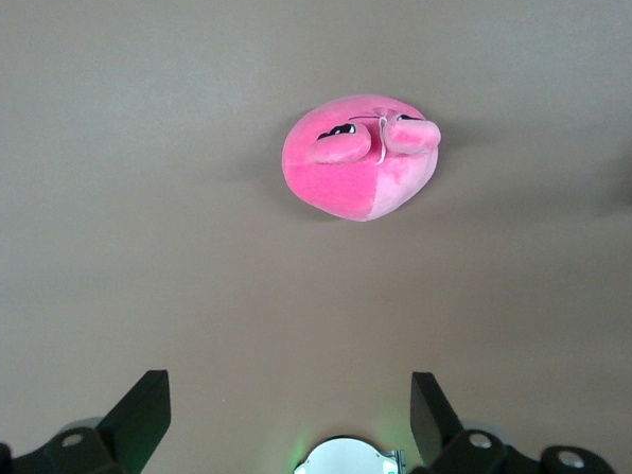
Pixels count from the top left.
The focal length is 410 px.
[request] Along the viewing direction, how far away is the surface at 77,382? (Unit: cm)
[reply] 71.5 centimetres
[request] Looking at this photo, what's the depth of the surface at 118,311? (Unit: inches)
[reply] 26.4 inches
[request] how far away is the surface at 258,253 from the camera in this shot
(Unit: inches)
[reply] 24.7 inches
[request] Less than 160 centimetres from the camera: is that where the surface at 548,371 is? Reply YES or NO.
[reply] YES
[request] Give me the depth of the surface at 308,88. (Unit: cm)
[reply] 56.6 centimetres
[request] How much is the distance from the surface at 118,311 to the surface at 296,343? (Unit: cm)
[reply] 29.7 centimetres
